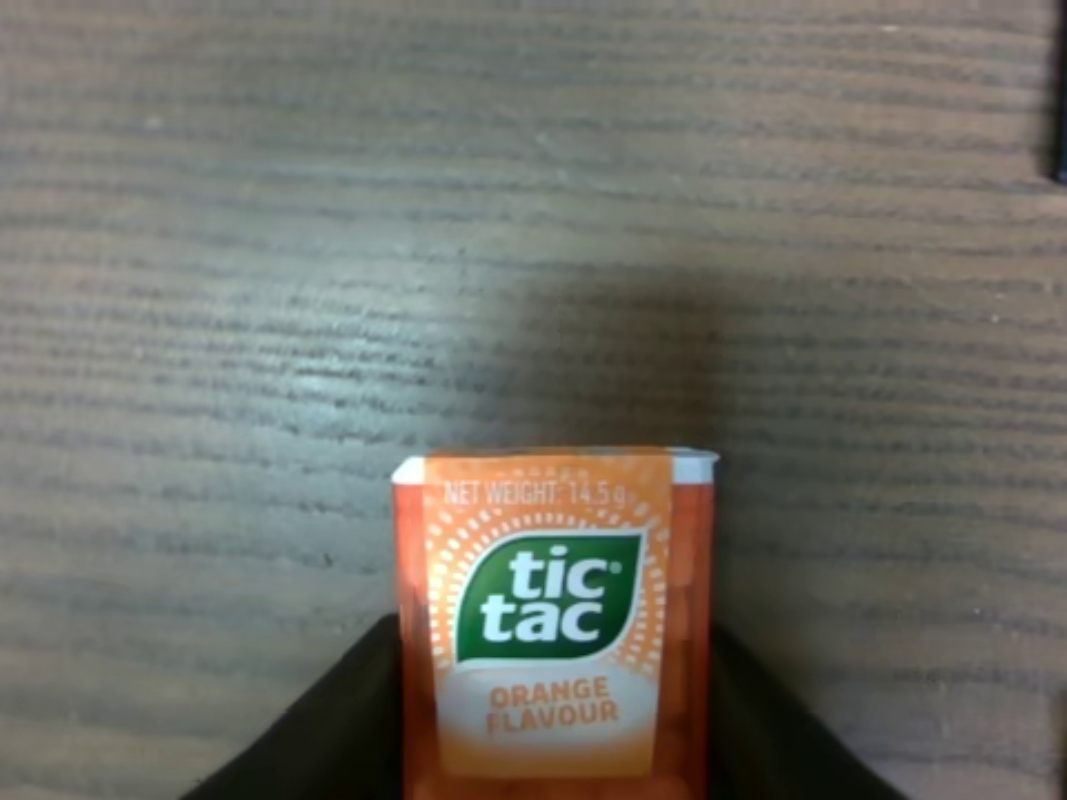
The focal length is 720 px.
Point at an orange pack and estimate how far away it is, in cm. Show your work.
Pixel: (552, 536)
Edge pixels: (401, 624), (707, 624)
Span in the image = 707 - 401 = 306 px
Real span ≈ 3.2 cm
Distance from the camera = focal length · real span / span in the image = 720 · 3.2 / 306 = 7.5 cm
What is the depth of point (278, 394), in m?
0.097
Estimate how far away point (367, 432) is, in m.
0.098
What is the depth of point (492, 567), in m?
0.073
